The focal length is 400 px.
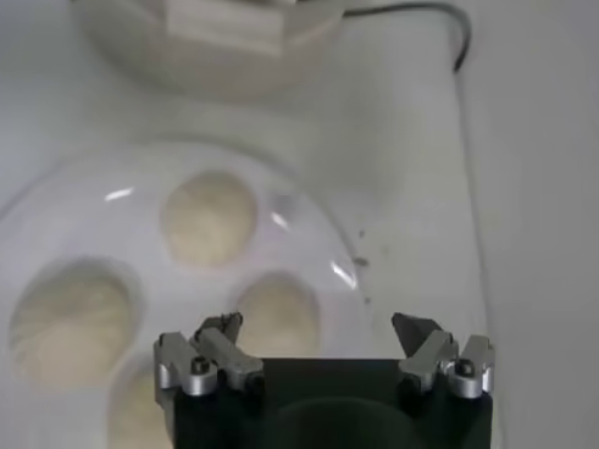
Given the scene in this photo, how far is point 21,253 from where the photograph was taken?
0.304 meters

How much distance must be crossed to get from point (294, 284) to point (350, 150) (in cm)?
15.2

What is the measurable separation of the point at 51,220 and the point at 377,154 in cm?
30.9

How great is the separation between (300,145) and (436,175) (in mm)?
157

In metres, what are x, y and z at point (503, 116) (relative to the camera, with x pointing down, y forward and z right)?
(-0.132, 0.487, 0.250)

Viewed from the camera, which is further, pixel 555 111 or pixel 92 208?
pixel 555 111

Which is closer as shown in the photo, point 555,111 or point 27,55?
point 27,55

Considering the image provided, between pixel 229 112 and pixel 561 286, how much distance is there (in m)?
0.408

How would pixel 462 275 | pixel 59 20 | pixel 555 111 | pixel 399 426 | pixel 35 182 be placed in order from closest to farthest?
pixel 399 426
pixel 35 182
pixel 59 20
pixel 462 275
pixel 555 111

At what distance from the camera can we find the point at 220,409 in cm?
13.6

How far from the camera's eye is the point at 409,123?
0.446 meters

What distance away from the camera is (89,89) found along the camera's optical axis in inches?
13.98

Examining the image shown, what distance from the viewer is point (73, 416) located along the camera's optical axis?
0.976 feet

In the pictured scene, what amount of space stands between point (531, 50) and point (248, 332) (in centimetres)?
50.8

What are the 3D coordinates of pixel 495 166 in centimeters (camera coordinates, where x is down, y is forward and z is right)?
(-6.8, 46.8, 23.1)

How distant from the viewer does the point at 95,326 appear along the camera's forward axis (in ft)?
1.037

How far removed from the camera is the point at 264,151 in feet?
1.248

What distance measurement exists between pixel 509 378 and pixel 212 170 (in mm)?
361

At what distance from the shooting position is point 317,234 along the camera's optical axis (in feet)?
1.256

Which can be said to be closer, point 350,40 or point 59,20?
point 59,20

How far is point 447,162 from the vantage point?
44.9cm

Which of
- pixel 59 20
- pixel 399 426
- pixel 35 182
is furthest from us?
pixel 59 20

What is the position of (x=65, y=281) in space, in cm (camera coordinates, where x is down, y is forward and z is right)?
(4.5, 31.5, -18.6)
